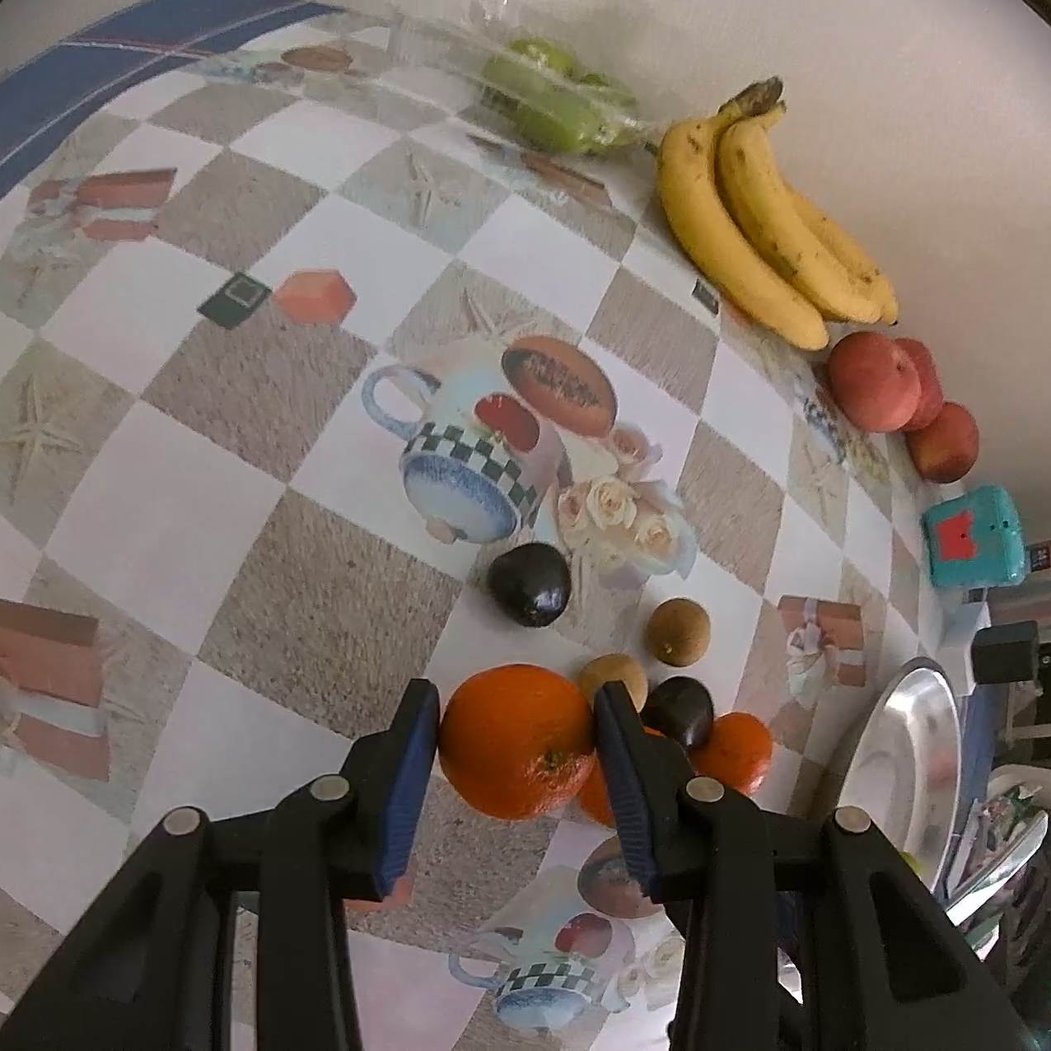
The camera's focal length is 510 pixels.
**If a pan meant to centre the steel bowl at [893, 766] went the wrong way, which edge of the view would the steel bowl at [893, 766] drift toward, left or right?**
right

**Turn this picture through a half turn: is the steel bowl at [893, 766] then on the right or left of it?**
left

